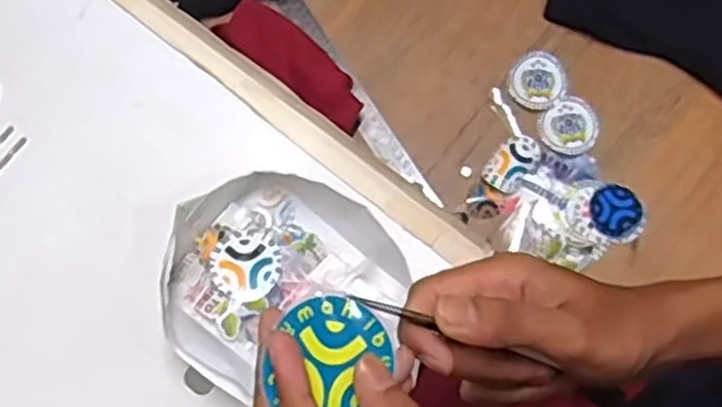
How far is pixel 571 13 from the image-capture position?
790mm

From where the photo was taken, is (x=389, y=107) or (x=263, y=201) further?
(x=389, y=107)

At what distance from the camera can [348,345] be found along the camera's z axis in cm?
31.6

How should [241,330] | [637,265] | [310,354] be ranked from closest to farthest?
[310,354] < [241,330] < [637,265]

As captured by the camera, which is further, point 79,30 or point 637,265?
point 637,265

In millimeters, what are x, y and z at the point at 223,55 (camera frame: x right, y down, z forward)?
(-116, -124, 627)

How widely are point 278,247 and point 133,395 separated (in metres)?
0.16

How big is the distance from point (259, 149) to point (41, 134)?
183 mm

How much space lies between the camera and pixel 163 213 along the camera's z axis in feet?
1.97

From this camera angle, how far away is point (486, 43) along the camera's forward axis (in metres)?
0.79

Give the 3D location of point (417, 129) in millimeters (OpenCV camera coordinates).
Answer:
(58, -76, 768)

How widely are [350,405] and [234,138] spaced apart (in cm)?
33.6

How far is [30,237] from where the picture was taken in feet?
1.96

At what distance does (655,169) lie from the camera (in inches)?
29.37

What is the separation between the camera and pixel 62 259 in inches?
23.34

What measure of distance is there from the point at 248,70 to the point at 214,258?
0.546 ft

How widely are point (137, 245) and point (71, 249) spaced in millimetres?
53

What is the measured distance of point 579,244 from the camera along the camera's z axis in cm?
73.8

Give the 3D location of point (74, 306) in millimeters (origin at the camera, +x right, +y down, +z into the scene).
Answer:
(-225, 81, 585)

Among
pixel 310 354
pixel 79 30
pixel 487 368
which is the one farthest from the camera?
pixel 79 30

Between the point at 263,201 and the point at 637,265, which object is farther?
the point at 637,265

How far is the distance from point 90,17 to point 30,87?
7.7 centimetres

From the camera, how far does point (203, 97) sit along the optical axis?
61.0 cm
